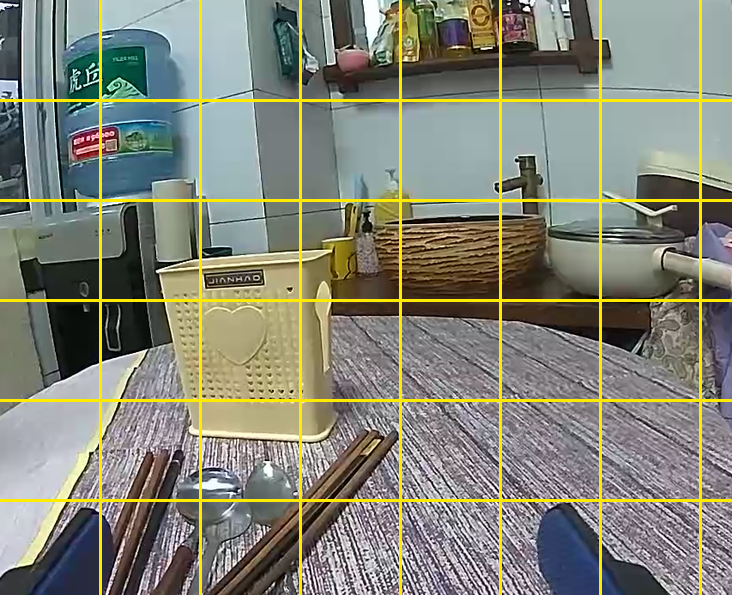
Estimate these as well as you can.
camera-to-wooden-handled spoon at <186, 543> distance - 28.8 cm.
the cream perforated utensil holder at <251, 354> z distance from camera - 42.7 cm.
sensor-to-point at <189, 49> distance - 114.4 cm.
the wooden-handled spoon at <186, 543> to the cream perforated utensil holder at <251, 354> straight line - 17.5 cm.
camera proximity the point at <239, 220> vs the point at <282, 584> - The point at <282, 584>.
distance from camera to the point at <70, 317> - 109.0 cm.
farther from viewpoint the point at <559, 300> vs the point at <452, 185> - The point at <452, 185>.
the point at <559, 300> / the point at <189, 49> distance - 101.4 cm.
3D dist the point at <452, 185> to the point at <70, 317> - 102.3 cm.
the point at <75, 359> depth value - 111.4 cm.
